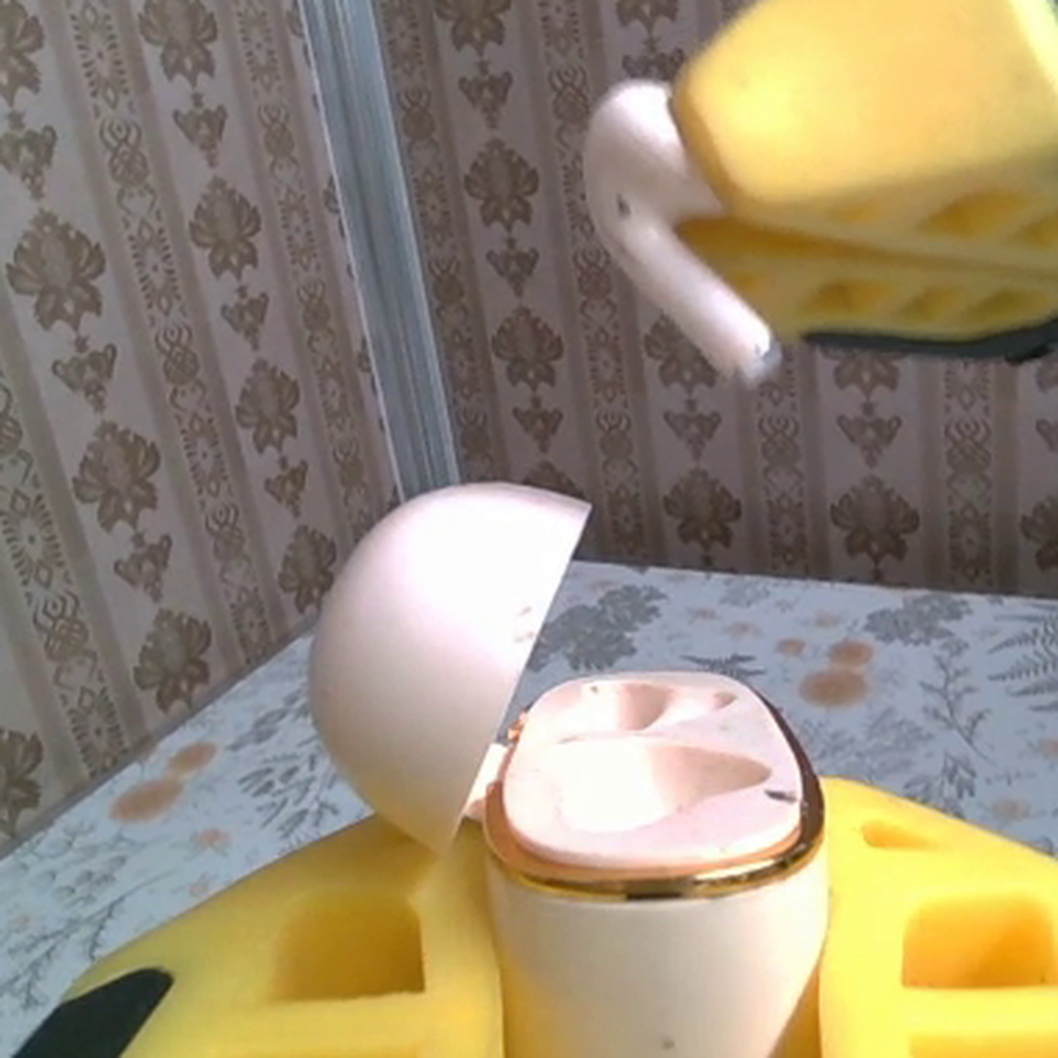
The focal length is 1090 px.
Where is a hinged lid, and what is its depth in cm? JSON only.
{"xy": [437, 609], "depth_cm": 6.8}
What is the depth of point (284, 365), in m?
0.836
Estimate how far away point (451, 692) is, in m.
0.068
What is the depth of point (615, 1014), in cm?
6.0
